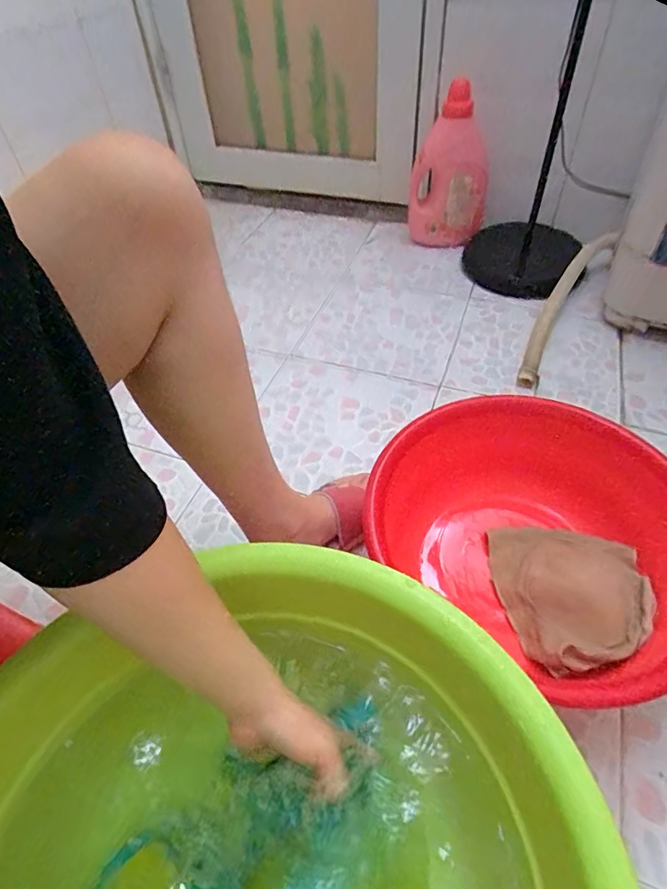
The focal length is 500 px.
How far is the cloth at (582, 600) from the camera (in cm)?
61.1
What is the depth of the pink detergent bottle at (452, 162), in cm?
105.8
